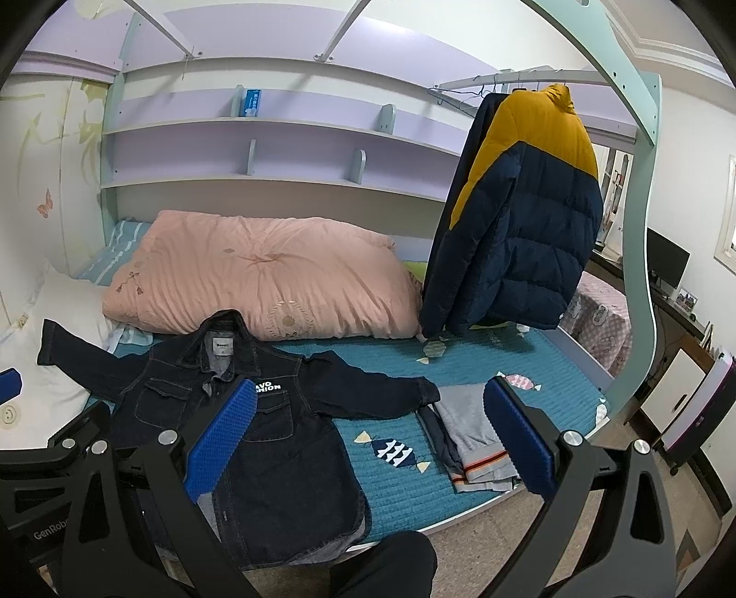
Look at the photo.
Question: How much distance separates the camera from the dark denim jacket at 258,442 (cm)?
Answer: Approx. 50.7 cm.

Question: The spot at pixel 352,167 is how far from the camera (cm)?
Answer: Approx. 115.0 cm.

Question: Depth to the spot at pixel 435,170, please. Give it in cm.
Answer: Approx. 127.4 cm.

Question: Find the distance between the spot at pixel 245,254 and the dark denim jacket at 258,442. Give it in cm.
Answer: Approx. 54.3 cm.

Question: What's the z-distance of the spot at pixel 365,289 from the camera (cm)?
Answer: Approx. 81.0 cm.

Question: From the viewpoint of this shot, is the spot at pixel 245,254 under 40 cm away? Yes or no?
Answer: No.

